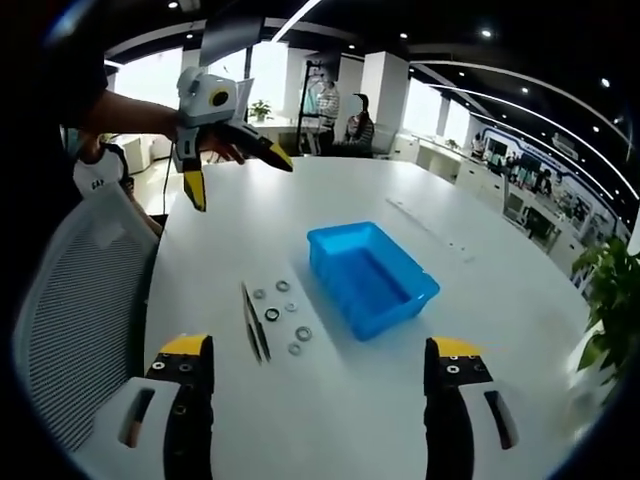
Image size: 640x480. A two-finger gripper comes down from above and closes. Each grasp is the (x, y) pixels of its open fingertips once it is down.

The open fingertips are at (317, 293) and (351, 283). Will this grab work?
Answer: Yes

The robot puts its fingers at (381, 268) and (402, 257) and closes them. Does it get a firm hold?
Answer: Yes

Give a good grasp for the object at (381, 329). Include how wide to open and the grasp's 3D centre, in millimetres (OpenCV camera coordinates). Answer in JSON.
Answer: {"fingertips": [[401, 297], [439, 317]], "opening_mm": 59, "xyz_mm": [129, 82, 245]}

